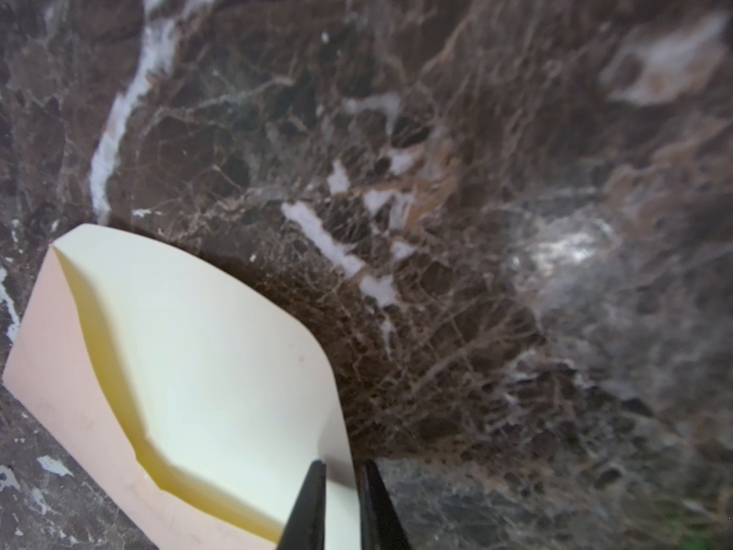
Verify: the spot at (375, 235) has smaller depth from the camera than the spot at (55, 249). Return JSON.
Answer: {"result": true}
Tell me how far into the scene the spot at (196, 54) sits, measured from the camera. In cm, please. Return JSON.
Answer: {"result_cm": 7.5}
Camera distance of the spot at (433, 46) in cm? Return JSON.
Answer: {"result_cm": 6.5}
